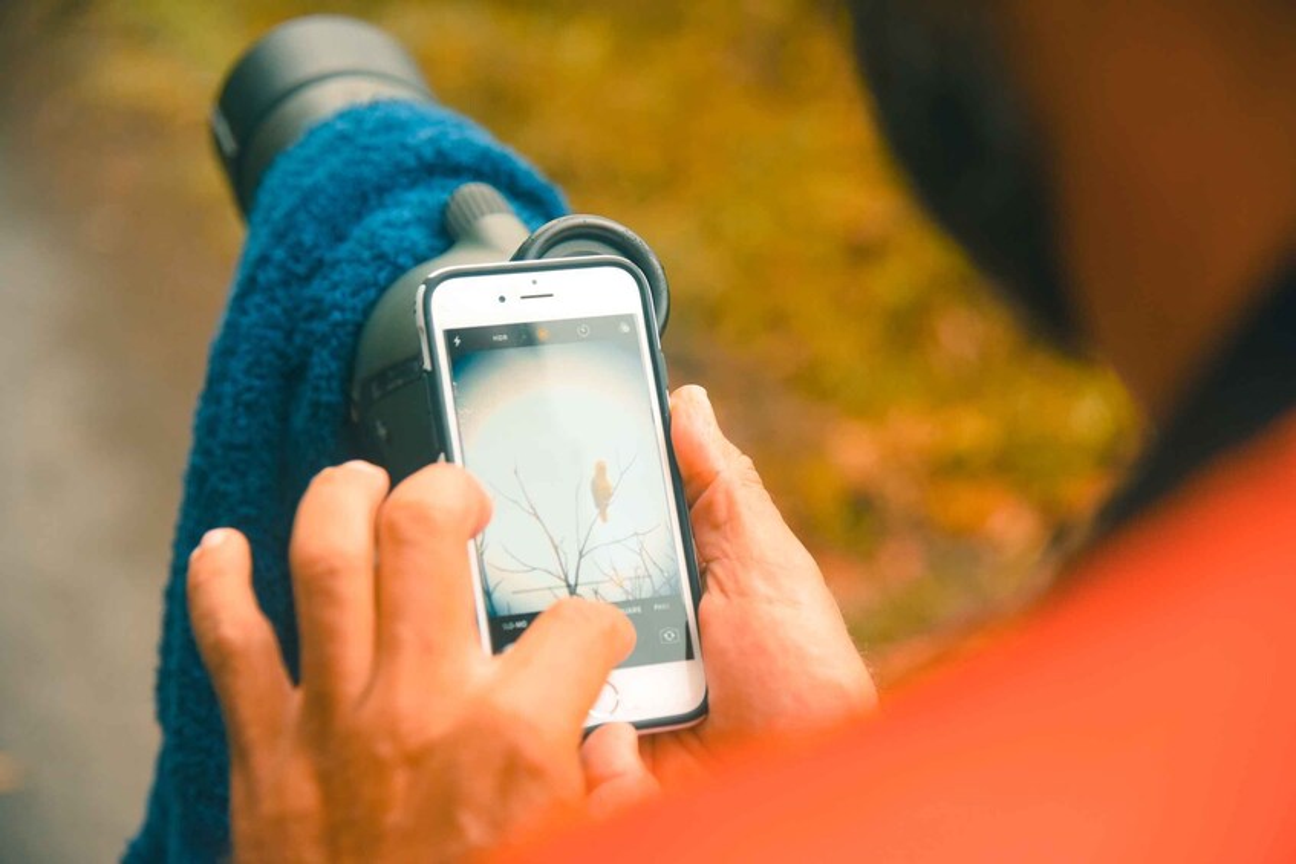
the black phone case seen at (658, 389) major axis length ... 139 mm
the black phone case seen at (658, 389) aperture needed ... 67 mm
camera-to-black phone case seen at (658, 389) distance ... 556 mm
